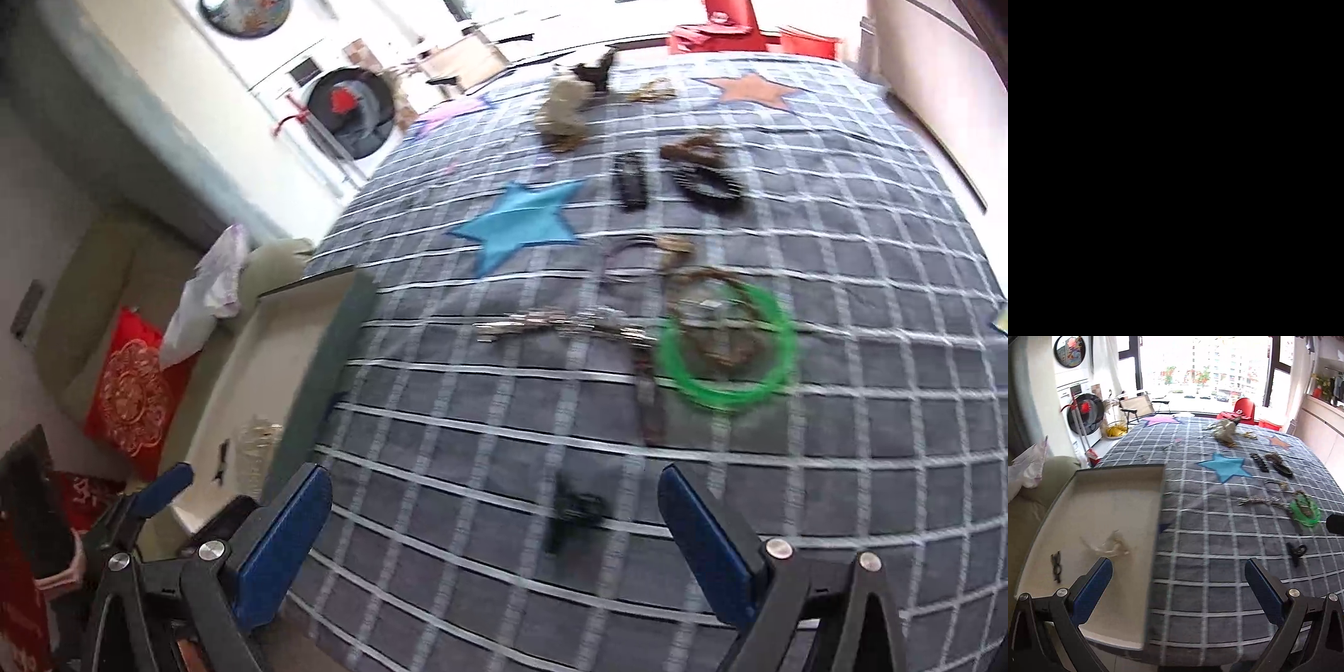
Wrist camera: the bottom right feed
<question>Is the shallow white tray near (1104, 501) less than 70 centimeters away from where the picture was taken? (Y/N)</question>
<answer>Y</answer>
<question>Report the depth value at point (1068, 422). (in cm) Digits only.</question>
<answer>114.4</answer>
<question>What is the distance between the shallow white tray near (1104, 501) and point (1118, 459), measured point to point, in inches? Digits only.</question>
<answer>6.2</answer>
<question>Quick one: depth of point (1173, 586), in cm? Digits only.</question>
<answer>17.6</answer>
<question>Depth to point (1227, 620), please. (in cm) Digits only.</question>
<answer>14.2</answer>
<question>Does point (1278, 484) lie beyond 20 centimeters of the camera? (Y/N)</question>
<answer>Y</answer>
